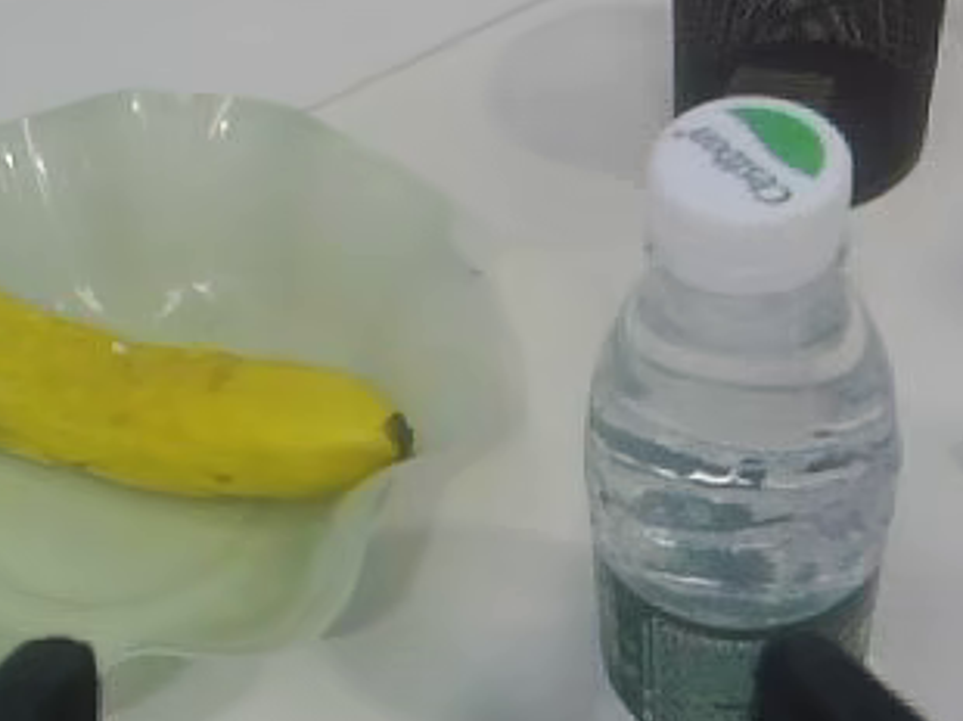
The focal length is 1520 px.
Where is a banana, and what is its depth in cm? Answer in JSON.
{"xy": [175, 421], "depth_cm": 40.5}
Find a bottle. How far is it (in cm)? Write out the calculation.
Pixel: (740, 430)
Endpoints: (588, 427), (896, 427)
Span in pixels = 896 − 588 = 308 px
True span ≈ 5.5 cm
Depth = focal length × true span ÷ span in pixels = 1520 × 5.5 ÷ 308 = 27.1 cm
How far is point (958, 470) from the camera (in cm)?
40.7
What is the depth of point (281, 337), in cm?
46.0
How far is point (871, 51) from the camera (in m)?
0.436
